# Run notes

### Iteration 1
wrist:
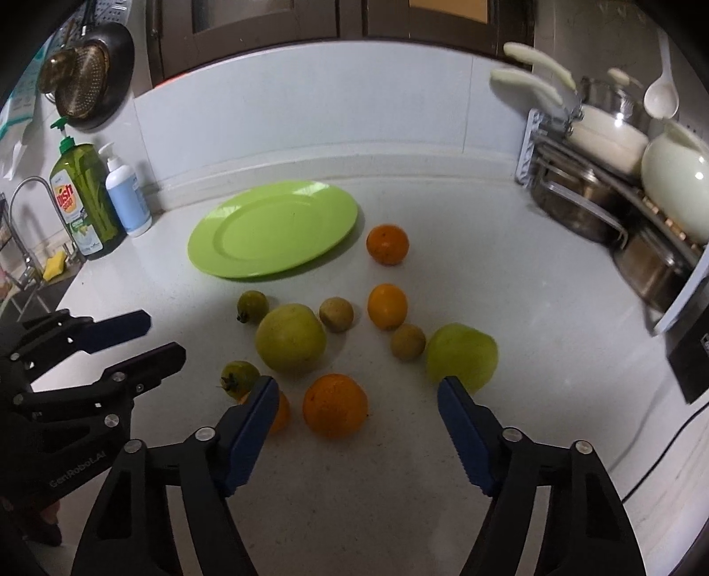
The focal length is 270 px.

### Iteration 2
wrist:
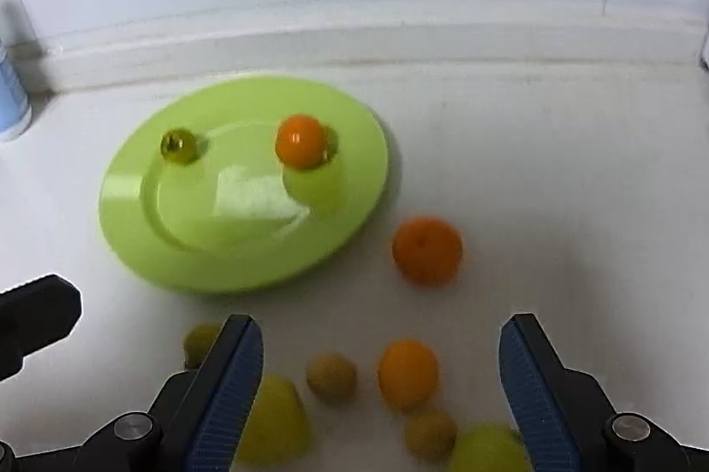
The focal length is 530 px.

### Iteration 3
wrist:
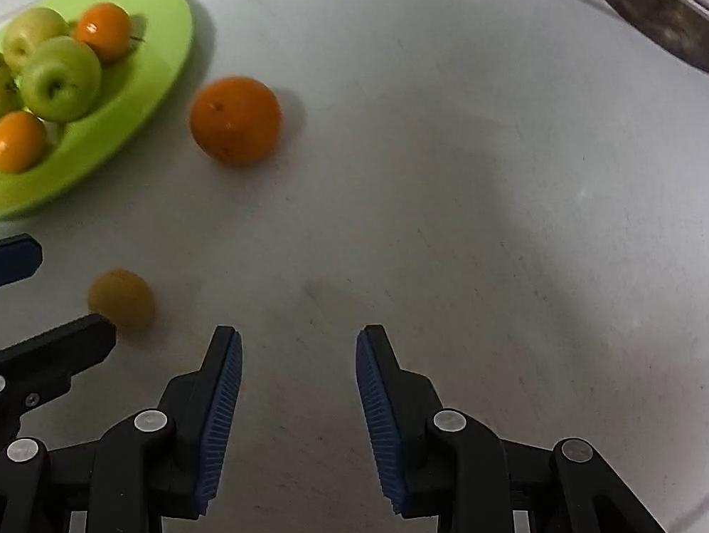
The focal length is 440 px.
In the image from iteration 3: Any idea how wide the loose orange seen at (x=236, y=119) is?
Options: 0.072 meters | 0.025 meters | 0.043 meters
0.043 meters
